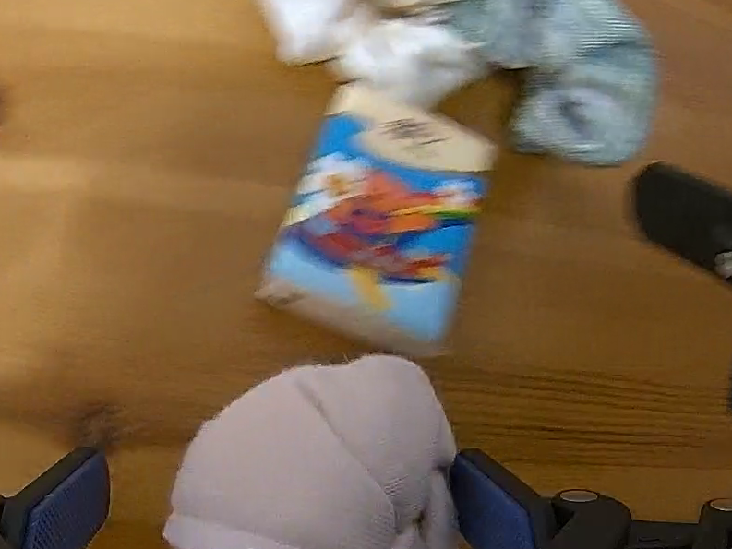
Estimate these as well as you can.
<question>If the rolled beige sock ball at 316,485 and the blue cartoon tissue pack at 375,235 swapped places, would the rolled beige sock ball at 316,485 look bigger to the camera afterward?</question>
<answer>no</answer>
<question>If you swept your eyes up from the bottom edge of the picture, which of the blue cartoon tissue pack at 375,235 or the rolled beige sock ball at 316,485 would you come to first?</question>
<answer>the rolled beige sock ball</answer>
